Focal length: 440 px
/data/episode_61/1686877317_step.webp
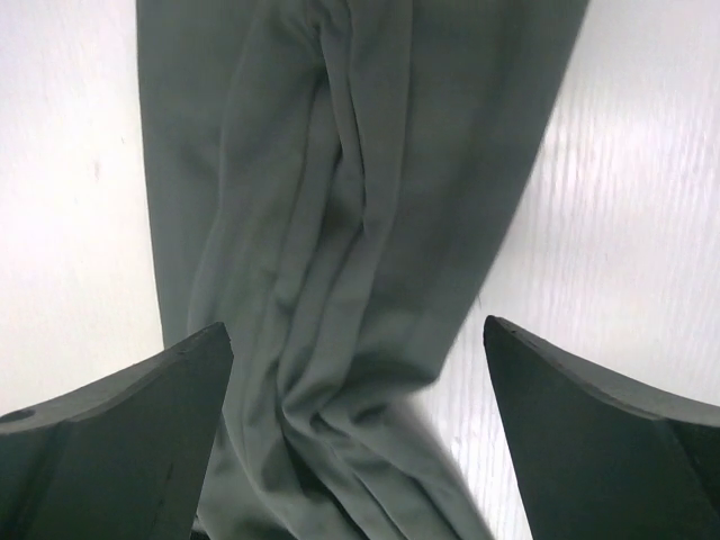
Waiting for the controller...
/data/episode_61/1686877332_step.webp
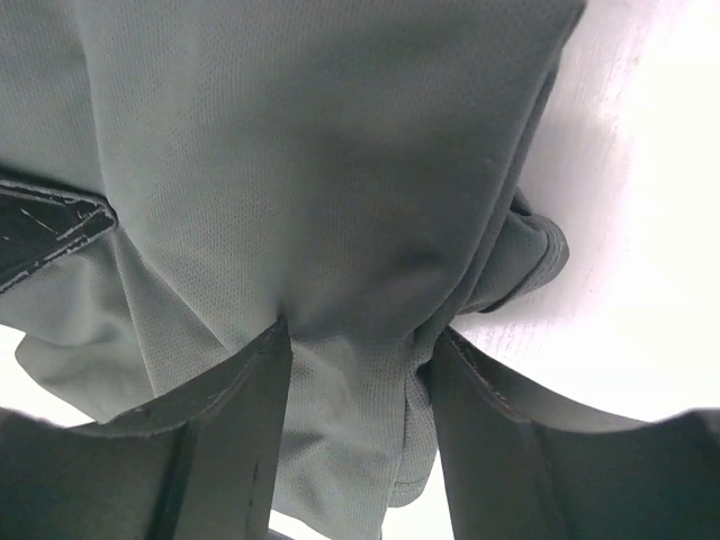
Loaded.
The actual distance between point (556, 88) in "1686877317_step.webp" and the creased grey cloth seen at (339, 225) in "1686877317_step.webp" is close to 11.2 centimeters.
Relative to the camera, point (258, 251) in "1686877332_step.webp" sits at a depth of 13.3 centimeters.
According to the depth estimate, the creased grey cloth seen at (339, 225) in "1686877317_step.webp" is 21.5 centimeters from the camera.
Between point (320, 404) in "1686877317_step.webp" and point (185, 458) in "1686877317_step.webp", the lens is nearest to point (185, 458) in "1686877317_step.webp".
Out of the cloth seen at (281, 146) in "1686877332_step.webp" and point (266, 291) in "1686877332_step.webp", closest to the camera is the cloth seen at (281, 146) in "1686877332_step.webp".
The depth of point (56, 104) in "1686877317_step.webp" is 23.6 centimeters.
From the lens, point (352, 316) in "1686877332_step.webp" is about 13.2 centimeters away.
